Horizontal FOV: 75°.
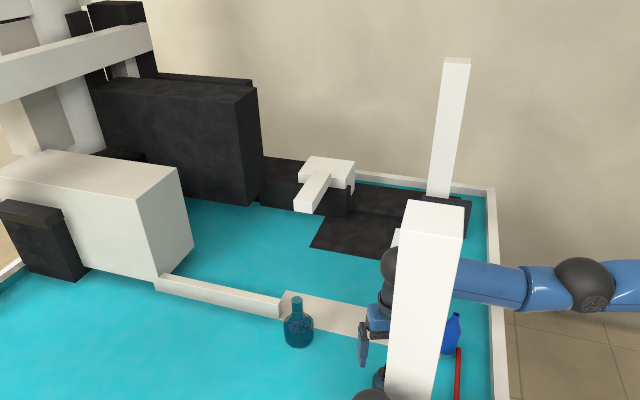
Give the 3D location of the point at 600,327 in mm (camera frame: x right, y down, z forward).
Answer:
(1491, 678, 2226)

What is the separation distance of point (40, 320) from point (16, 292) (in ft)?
0.535

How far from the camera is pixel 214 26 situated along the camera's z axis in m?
2.058

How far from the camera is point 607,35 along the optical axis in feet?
5.233

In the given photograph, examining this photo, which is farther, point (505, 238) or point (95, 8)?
point (505, 238)

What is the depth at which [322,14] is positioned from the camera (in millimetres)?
1873

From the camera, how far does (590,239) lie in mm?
2034

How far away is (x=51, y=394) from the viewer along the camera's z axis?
0.906m

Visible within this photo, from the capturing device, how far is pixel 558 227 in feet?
6.734

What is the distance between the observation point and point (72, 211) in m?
1.101

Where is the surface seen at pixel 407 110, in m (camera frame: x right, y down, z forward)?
(0.414, -0.423, 1.981)

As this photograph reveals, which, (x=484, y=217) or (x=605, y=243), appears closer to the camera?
(x=484, y=217)

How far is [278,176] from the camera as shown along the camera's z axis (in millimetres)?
1502

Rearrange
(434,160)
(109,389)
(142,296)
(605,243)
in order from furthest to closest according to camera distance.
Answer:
1. (605,243)
2. (434,160)
3. (142,296)
4. (109,389)

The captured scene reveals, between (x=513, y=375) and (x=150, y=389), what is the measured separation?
1738mm

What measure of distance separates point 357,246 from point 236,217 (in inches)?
17.56

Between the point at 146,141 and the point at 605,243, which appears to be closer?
the point at 146,141

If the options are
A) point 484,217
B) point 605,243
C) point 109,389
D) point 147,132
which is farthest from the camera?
point 605,243

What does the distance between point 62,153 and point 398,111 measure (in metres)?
1.395

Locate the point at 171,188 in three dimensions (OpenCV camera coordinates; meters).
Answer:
(-0.402, -0.031, 1.133)

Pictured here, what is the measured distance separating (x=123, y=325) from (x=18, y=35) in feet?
2.711

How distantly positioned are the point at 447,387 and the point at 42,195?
110.8 cm

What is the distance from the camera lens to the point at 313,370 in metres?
0.944
